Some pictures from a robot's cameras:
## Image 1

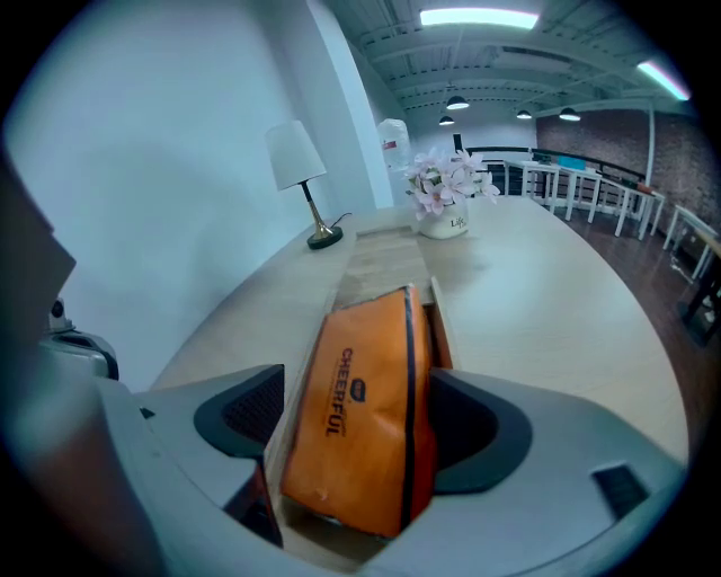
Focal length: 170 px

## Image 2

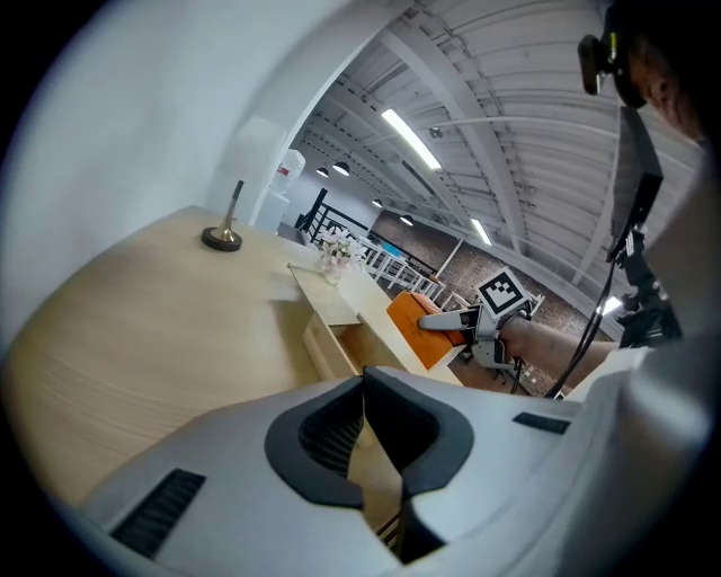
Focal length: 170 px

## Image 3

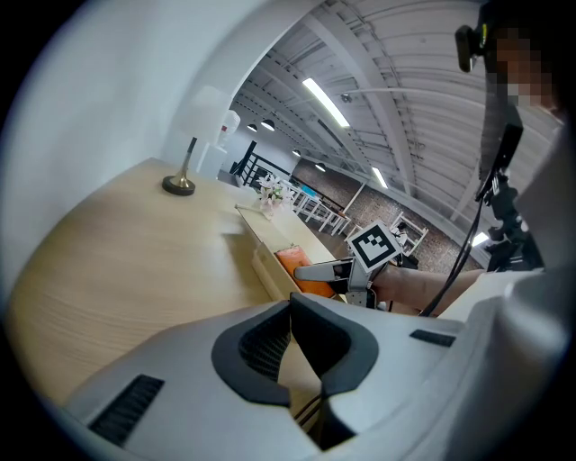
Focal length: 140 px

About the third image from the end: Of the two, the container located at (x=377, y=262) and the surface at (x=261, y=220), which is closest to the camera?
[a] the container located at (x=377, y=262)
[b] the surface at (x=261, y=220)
[a]
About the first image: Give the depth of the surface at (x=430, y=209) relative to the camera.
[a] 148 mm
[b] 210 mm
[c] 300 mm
[c]
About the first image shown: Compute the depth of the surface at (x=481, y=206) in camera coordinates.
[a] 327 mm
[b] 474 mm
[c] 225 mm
[b]
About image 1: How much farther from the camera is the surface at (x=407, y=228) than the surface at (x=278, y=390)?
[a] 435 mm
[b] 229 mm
[b]
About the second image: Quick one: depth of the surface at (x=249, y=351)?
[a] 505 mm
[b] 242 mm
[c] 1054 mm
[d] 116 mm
[b]
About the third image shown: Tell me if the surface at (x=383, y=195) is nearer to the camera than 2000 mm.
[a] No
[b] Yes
[a]
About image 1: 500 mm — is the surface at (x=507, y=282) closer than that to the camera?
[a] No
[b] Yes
[b]
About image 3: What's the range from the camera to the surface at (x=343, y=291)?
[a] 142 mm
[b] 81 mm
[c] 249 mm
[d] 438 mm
[c]
